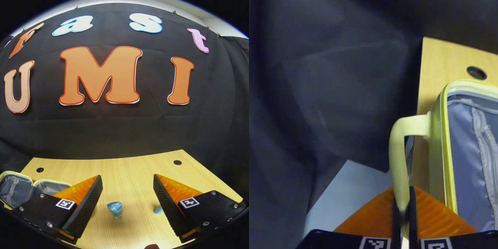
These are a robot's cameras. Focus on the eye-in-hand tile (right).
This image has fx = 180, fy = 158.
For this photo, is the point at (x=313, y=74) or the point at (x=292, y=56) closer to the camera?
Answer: the point at (x=292, y=56)
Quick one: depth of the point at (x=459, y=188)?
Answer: 6.4 inches
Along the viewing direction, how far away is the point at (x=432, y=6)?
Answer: 13.3 inches
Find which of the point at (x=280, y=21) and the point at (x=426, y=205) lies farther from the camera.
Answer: the point at (x=280, y=21)
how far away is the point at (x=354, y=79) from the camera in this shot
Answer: 20.8 inches
